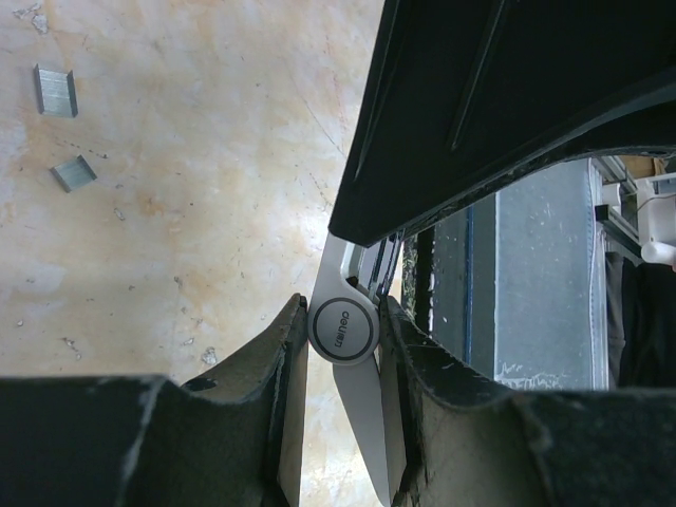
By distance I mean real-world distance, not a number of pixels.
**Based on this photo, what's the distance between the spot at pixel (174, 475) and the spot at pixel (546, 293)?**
Around 595 millimeters

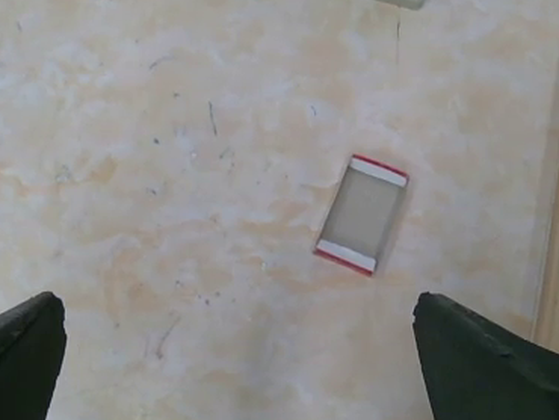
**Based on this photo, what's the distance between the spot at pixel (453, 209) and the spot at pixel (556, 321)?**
Around 88 millimeters

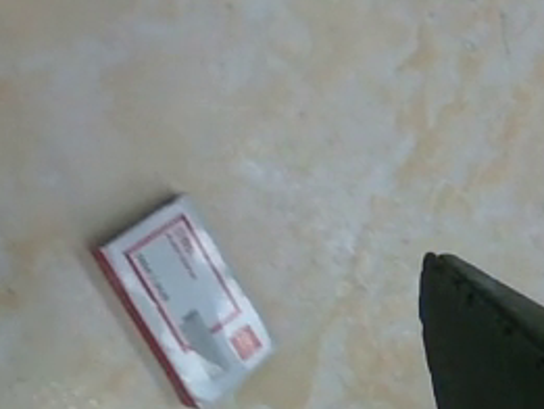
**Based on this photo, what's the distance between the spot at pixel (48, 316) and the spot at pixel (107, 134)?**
Around 69 millimeters

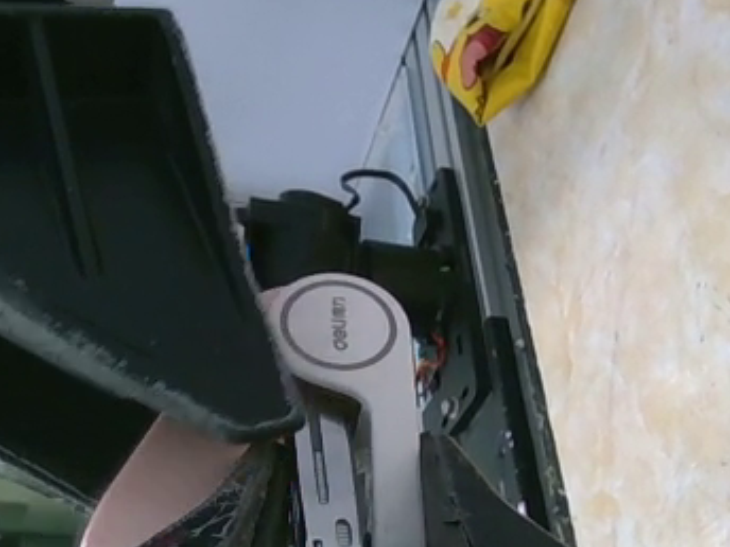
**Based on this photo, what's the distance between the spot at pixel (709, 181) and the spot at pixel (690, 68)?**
Around 54 millimeters

